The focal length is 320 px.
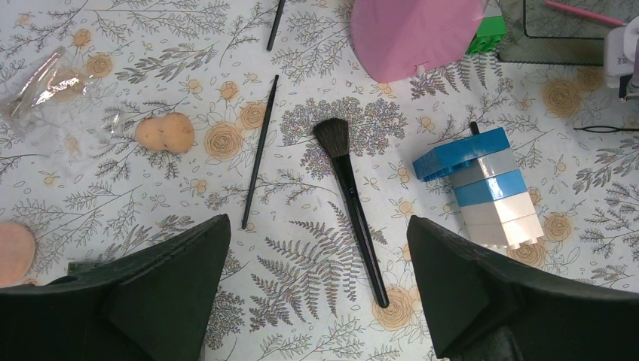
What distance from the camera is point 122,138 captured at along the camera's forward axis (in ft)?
1.091

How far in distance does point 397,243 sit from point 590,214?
0.668 ft

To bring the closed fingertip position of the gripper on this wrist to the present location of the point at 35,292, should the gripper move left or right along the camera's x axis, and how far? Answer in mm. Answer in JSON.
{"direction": "left", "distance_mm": 45}

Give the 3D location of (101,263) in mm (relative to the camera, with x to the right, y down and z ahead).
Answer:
(-214, 78, 312)

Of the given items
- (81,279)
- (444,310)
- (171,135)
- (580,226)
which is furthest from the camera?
(580,226)

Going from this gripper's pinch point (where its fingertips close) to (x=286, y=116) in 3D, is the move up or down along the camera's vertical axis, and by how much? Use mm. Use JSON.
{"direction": "up", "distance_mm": 90}

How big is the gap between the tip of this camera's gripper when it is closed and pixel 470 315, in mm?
77

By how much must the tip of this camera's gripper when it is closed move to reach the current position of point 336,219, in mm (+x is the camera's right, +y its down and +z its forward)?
(18, 17, 175)

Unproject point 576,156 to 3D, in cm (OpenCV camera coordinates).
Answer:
(27.0, -2.9, 33.9)

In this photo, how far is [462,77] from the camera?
0.351m

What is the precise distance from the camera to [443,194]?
1.083 ft

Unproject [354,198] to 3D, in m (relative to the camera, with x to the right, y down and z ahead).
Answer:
(0.033, 0.014, 0.317)

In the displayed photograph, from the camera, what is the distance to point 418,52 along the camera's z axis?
30.6 cm

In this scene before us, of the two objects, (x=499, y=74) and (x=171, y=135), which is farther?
(x=499, y=74)

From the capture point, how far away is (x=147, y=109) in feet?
1.109

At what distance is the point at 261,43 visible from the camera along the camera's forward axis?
35.2 cm

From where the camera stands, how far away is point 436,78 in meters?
0.350

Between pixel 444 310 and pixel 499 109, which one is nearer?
pixel 444 310

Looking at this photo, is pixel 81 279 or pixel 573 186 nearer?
pixel 81 279

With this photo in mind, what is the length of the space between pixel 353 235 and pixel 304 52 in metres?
0.203

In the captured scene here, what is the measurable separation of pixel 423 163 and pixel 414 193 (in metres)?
0.037

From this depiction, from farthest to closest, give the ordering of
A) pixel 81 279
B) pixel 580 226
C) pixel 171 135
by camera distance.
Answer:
pixel 580 226
pixel 171 135
pixel 81 279

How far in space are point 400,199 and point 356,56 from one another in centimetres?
16.2

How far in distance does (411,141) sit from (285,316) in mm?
215

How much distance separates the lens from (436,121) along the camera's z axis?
13.47 inches

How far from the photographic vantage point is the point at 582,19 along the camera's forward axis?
364mm

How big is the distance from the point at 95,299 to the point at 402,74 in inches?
13.09
